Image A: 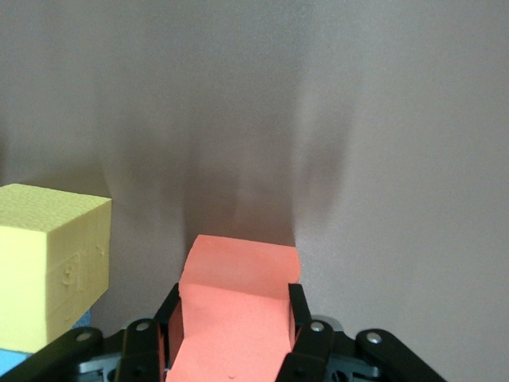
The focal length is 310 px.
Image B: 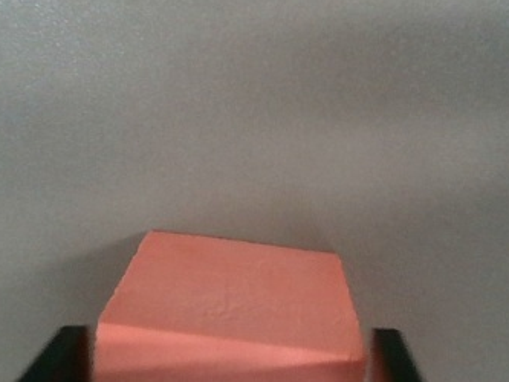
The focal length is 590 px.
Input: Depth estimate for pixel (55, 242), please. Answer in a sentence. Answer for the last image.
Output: From the lens, pixel (55, 242) is about 195 millimetres away.
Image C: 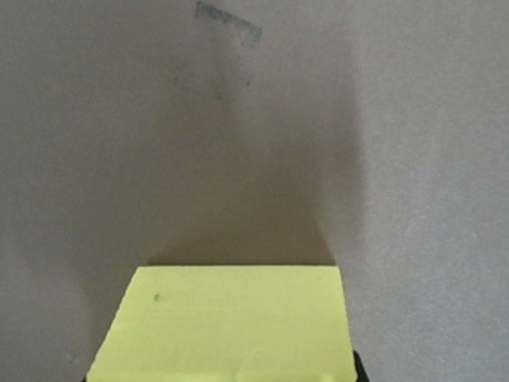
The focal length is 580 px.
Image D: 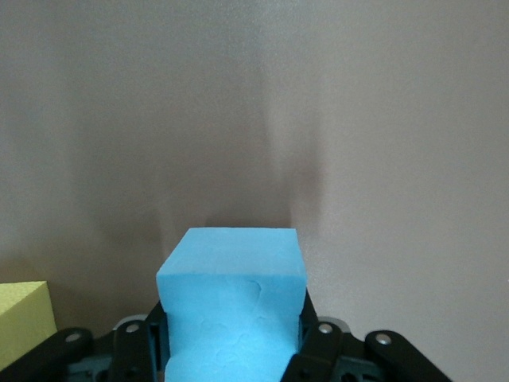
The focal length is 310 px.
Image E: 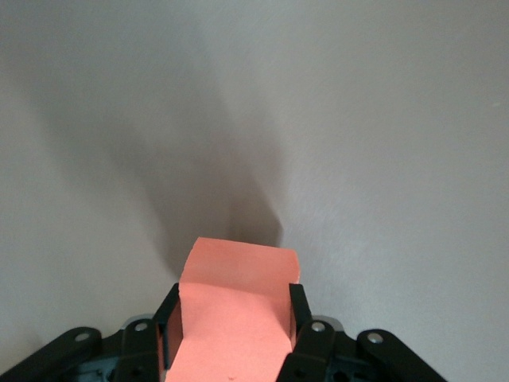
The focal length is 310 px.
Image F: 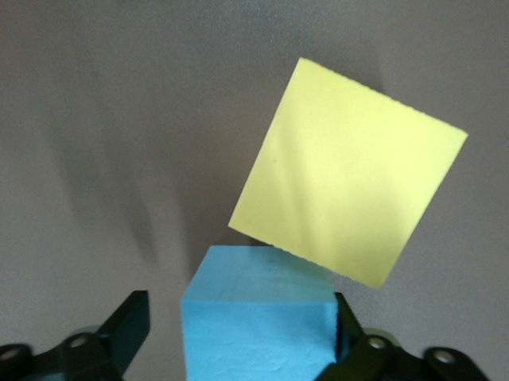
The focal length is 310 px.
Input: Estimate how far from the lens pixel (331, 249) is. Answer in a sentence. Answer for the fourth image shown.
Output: The distance between the lens and pixel (331, 249) is 190 millimetres.
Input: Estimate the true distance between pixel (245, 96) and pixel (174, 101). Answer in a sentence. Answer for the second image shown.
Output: Measured in 3D, the distance from pixel (245, 96) to pixel (174, 101) is 22 millimetres.
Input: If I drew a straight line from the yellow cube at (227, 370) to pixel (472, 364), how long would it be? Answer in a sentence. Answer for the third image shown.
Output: The vector from the yellow cube at (227, 370) to pixel (472, 364) has a length of 100 millimetres.
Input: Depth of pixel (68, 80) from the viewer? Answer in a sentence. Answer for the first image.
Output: By my estimate, pixel (68, 80) is 171 millimetres from the camera.
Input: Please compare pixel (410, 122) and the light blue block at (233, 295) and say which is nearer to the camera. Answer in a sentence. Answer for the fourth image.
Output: Looking at pixel (410, 122) and the light blue block at (233, 295), the camera sits closer to the light blue block at (233, 295).
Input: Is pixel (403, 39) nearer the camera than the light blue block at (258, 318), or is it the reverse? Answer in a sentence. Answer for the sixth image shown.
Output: Between pixel (403, 39) and the light blue block at (258, 318), the one closer to the camera is the light blue block at (258, 318).
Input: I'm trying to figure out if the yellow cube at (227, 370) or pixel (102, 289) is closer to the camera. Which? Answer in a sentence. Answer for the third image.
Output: Of the yellow cube at (227, 370) and pixel (102, 289), nearest the camera position is the yellow cube at (227, 370).
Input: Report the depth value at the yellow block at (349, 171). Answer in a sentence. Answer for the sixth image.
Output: By my estimate, the yellow block at (349, 171) is 104 millimetres from the camera.
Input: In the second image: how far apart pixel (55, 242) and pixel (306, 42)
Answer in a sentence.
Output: Measured point to point, pixel (55, 242) and pixel (306, 42) are 103 millimetres apart.
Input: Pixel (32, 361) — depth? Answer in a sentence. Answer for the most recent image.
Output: The depth of pixel (32, 361) is 101 millimetres.
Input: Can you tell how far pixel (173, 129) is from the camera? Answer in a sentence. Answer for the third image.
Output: The distance between the lens and pixel (173, 129) is 169 millimetres.
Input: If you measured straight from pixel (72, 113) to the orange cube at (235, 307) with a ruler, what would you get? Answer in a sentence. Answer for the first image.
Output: The distance from pixel (72, 113) to the orange cube at (235, 307) is 141 millimetres.
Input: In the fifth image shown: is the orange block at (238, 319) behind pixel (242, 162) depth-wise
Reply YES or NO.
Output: NO.
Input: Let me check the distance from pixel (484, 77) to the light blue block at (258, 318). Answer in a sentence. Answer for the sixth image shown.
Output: Pixel (484, 77) and the light blue block at (258, 318) sit about 157 millimetres from each other.
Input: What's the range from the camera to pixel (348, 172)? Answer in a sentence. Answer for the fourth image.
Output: Looking through the camera, pixel (348, 172) is about 180 millimetres away.
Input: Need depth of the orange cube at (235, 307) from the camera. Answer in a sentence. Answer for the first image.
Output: Seen from the camera, the orange cube at (235, 307) lies at a depth of 142 millimetres.
